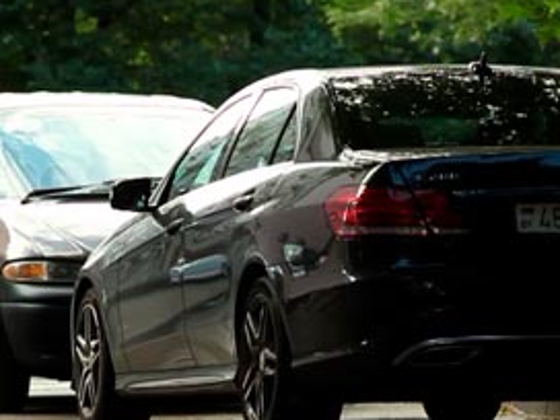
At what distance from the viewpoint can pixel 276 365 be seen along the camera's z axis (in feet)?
41.3

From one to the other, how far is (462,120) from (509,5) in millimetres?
6798

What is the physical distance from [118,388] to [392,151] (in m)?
2.96

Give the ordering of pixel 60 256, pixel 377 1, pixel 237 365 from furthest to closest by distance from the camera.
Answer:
pixel 377 1
pixel 60 256
pixel 237 365

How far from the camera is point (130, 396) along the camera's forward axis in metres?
14.6

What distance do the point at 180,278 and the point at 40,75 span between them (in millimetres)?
36207

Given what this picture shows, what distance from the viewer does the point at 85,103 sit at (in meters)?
18.3

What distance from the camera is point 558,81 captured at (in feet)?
43.1

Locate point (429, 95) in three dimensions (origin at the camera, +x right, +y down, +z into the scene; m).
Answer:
(0.62, -0.48, 12.81)

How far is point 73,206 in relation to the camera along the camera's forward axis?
56.0 feet

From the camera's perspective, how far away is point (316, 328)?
12.1m

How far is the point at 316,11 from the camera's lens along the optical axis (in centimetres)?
5647

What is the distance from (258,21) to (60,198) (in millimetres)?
39310

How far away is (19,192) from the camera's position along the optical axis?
57.2ft

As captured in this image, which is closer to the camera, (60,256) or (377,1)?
(60,256)

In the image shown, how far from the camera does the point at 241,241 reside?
42.6 ft

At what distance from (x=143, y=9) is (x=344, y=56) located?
209 inches

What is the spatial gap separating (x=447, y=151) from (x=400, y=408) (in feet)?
18.1

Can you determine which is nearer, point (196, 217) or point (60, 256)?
point (196, 217)

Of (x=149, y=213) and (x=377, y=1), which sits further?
(x=377, y=1)

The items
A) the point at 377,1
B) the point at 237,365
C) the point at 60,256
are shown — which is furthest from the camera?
the point at 377,1

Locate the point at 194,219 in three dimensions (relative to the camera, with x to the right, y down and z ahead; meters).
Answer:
(-0.38, 0.04, 13.73)

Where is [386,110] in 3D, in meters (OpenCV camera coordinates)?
(0.44, -0.41, 12.65)
